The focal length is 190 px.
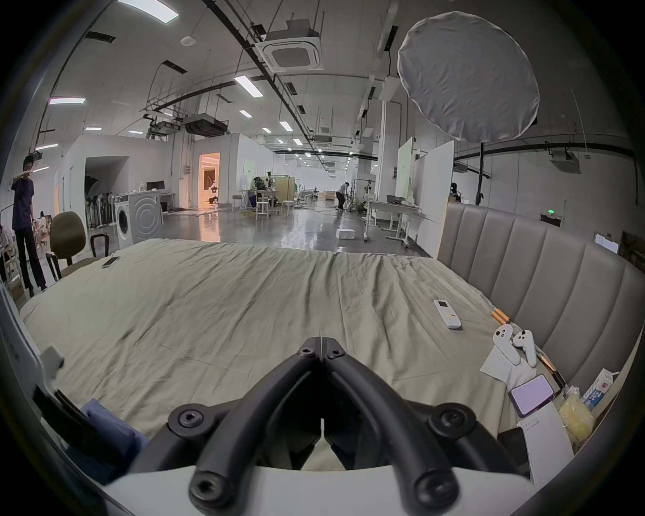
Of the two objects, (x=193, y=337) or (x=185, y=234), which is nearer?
(x=193, y=337)

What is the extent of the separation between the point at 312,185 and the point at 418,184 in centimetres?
451.2

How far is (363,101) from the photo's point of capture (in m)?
4.88

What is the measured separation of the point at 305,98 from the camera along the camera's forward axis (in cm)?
552.3

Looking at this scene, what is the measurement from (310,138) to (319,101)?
5.388 ft

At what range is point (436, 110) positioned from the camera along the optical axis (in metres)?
0.78

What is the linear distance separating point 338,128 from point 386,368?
8.39 metres

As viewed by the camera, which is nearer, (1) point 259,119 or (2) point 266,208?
(2) point 266,208

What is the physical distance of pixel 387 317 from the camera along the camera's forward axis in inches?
18.98

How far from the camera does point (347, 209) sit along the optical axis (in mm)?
6849

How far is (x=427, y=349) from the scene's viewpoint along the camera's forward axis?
14.44 inches

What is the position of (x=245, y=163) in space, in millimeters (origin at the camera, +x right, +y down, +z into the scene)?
(-2993, -3665, 6407)

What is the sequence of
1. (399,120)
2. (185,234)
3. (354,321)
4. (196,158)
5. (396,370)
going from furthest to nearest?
(196,158) → (399,120) → (185,234) → (354,321) → (396,370)

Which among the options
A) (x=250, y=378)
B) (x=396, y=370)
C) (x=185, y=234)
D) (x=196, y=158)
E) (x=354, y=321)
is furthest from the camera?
(x=196, y=158)

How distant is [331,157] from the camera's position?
21.928 feet

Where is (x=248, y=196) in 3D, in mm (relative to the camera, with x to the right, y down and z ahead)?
(-2569, -2159, 6078)

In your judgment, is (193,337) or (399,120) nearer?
(193,337)

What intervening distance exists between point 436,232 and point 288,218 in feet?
12.43

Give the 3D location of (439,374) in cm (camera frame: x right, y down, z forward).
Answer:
(23.8, 23.7, 29.4)

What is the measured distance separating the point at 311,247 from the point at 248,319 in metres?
2.46

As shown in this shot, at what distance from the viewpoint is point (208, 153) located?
5.79 m

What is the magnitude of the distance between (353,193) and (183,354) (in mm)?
7178

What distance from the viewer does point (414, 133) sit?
188.90 inches
